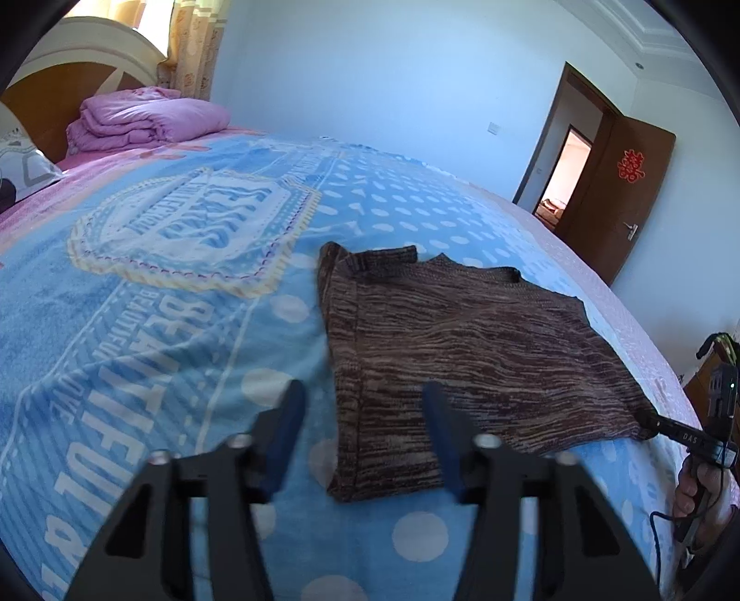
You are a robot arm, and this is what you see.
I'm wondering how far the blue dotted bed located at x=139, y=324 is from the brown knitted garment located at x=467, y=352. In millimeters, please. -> Just about 233 mm.
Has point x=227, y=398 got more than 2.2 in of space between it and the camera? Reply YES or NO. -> YES
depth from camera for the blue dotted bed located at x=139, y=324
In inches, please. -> About 5.7 in from the camera.
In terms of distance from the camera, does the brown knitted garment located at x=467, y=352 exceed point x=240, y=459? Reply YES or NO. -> YES
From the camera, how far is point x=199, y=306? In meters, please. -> Close to 0.175 m.
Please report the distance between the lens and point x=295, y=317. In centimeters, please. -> About 19.6 cm.
